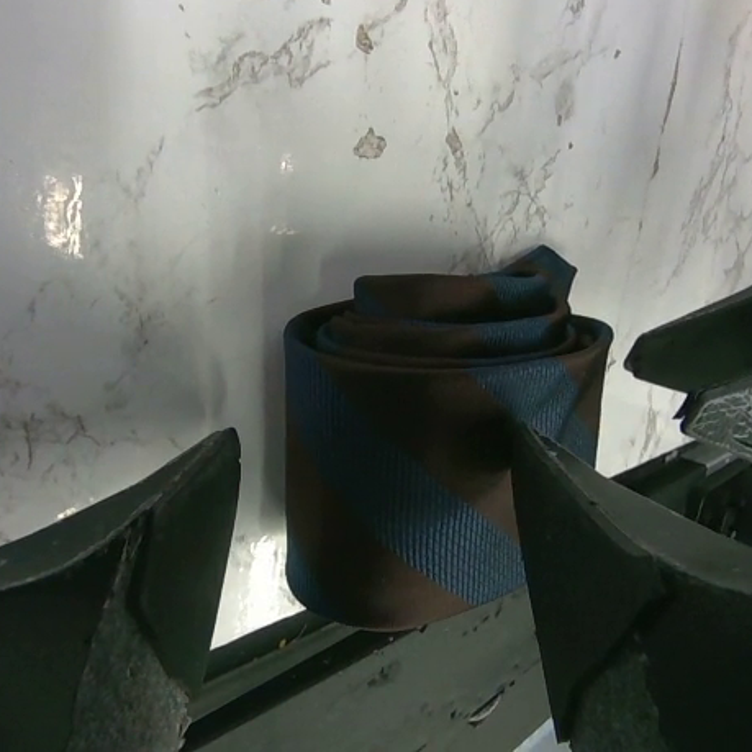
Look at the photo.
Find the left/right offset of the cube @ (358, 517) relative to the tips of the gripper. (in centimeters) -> not found
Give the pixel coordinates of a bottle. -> not in view
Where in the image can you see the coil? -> (438, 457)
